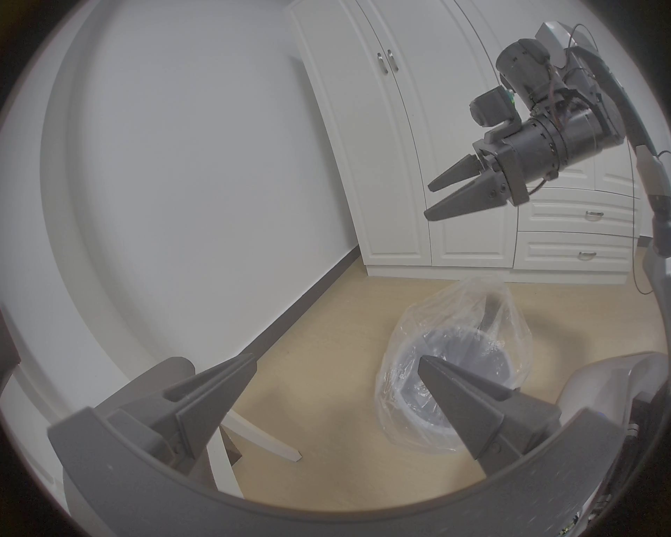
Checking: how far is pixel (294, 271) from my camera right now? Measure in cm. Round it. Approximately 92 cm.
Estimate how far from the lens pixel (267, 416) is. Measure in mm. Approximately 485 mm.
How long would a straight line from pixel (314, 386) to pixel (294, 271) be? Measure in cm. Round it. Approximately 55 cm.
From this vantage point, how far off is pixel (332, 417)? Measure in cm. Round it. Approximately 45 cm.
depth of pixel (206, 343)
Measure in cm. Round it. Approximately 56 cm.
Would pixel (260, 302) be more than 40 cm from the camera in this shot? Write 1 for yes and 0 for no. 1
